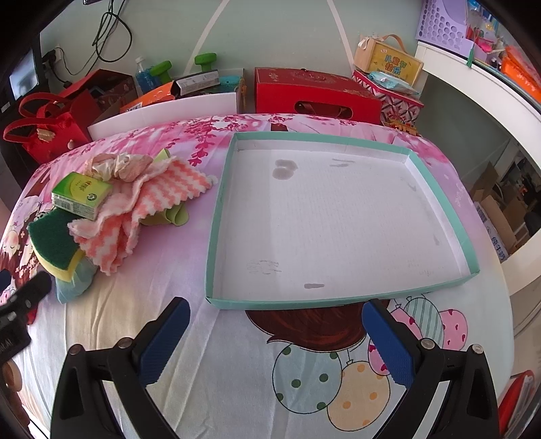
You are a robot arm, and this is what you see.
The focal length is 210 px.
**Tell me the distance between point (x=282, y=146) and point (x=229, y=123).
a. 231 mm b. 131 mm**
b.

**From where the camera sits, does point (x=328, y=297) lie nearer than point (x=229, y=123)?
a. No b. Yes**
b.

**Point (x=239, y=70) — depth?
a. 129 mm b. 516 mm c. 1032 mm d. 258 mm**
b.

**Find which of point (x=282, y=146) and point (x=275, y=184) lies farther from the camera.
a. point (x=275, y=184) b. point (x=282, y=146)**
b.

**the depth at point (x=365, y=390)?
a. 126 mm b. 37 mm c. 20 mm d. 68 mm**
a.

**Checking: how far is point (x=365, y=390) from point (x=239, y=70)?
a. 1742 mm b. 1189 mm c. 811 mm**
c.

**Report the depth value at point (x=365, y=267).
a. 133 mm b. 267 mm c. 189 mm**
c.

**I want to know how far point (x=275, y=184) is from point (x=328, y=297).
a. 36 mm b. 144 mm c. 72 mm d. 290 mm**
b.

